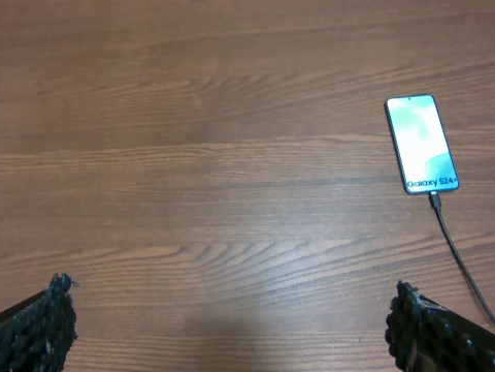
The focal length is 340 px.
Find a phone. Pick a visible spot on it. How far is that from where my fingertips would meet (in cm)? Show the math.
Where the fingertips would meet: at (232, 305), depth ≈ 9.5 cm
Phone: at (426, 163), depth ≈ 49.4 cm
Ahead = object depth - fingertip depth = 49.4 - 9.5 = 39.9 cm
Right of the fingertips ≈ 28.3 cm
Down from the fingertips ≈ -6.8 cm
Distance = √(ahead² + right² + down²) = √(39.9² + 28.3² + (-6.8)²) = 49.4 cm
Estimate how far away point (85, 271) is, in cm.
48.6
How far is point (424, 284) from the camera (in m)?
0.449
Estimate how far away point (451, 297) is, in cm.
44.2
